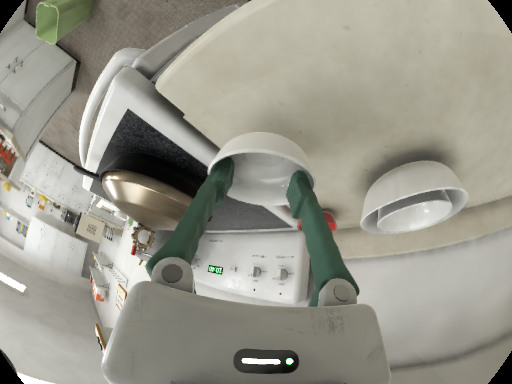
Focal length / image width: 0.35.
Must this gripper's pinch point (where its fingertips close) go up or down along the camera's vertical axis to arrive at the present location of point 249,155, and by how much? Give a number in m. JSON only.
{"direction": "up", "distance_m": 0.025}

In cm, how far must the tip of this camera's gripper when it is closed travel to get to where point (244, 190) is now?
3.8

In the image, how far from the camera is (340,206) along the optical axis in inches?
15.20

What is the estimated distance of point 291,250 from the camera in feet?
1.720

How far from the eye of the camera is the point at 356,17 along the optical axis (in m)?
0.078

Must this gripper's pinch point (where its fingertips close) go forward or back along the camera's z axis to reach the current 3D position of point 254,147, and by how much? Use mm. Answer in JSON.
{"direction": "back", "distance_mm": 52}

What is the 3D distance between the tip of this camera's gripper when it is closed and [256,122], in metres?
0.077

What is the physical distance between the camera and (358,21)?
0.080m

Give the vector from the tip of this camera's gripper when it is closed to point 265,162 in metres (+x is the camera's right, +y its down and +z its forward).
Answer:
(0.005, -0.019, 0.016)

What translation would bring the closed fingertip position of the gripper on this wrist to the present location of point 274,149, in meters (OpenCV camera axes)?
(0.008, -0.017, -0.052)

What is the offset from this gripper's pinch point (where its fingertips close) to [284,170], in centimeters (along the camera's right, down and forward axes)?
(2.6, -1.1, 1.8)

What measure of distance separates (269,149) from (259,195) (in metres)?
0.094

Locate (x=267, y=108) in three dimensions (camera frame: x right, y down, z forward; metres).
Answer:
(0.013, -0.092, 0.185)

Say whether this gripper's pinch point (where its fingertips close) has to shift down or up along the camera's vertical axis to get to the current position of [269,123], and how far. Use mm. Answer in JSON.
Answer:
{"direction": "up", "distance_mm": 69}

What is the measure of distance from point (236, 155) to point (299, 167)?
0.065m

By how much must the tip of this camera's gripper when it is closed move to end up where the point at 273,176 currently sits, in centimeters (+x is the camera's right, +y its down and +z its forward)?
(1.5, -0.5, 2.9)

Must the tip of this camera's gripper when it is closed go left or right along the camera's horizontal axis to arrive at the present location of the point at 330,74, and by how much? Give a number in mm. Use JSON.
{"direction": "right", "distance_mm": 64}

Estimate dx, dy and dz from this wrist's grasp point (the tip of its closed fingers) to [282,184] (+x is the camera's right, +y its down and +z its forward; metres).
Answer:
(0.025, 0.004, 0.028)

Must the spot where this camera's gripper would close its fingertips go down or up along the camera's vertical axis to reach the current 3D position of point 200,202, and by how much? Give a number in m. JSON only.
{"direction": "down", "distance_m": 0.019}

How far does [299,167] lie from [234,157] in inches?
2.63
